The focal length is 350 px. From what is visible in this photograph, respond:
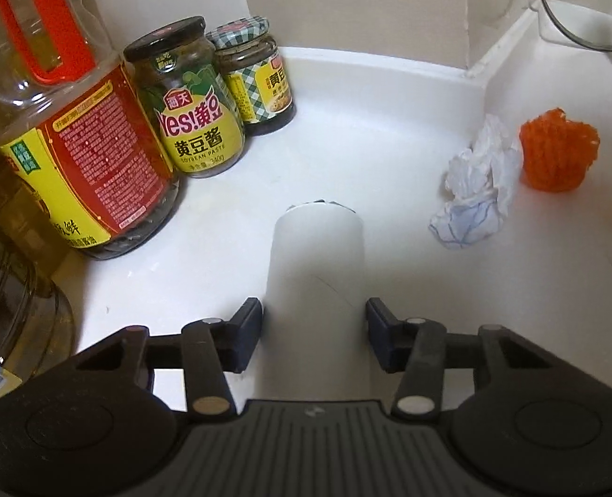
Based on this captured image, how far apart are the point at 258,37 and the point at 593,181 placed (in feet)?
0.94

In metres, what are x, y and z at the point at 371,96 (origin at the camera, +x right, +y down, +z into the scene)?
(0.054, -0.124, 0.266)

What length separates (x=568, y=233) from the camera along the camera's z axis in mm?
171

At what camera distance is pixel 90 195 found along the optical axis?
0.19 meters

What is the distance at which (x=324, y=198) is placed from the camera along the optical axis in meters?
0.24

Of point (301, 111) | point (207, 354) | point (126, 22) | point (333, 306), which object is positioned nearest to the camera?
point (207, 354)

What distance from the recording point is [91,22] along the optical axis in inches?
6.53

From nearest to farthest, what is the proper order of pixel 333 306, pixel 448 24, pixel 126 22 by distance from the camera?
1. pixel 333 306
2. pixel 448 24
3. pixel 126 22

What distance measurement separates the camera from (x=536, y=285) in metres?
0.16

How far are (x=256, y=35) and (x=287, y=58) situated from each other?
5.9 centimetres

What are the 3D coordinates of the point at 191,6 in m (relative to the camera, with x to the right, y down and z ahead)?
(-0.107, -0.220, 0.253)

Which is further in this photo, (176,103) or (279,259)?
(176,103)

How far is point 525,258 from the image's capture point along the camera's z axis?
170mm

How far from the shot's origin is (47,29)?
0.421 feet

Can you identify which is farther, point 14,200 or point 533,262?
point 14,200

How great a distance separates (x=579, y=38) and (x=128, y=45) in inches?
23.22

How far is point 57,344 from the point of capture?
0.18 m

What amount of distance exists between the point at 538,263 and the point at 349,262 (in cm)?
11.0

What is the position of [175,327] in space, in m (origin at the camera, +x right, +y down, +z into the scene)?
(-0.076, 0.047, 0.191)

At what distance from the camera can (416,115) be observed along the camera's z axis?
0.25 metres

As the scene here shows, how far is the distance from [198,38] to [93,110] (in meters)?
0.10

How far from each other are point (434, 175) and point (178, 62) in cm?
19.7

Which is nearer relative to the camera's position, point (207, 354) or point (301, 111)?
point (207, 354)
